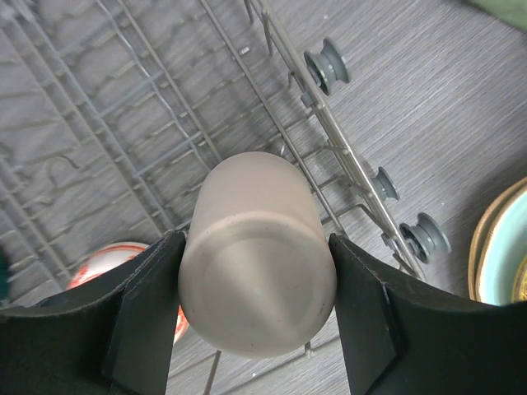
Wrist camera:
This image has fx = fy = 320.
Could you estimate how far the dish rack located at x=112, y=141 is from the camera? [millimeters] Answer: I'd estimate 283 mm.
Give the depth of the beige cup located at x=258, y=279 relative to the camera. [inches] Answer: It's about 4 in away.
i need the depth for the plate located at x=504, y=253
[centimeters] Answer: Estimated at 25 cm.
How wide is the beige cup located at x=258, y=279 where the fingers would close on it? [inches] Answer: It's about 2 in across.
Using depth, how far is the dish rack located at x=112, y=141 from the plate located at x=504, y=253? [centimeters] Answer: Roughly 34 cm.
